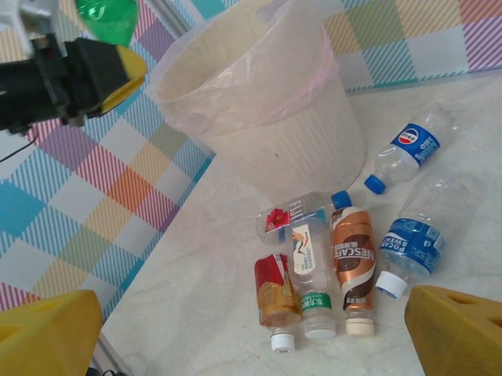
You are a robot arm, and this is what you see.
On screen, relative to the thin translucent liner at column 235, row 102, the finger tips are lower.
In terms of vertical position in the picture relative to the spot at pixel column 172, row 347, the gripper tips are further up.
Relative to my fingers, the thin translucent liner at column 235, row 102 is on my left.
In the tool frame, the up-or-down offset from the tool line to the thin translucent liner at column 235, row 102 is 0.2 cm up.
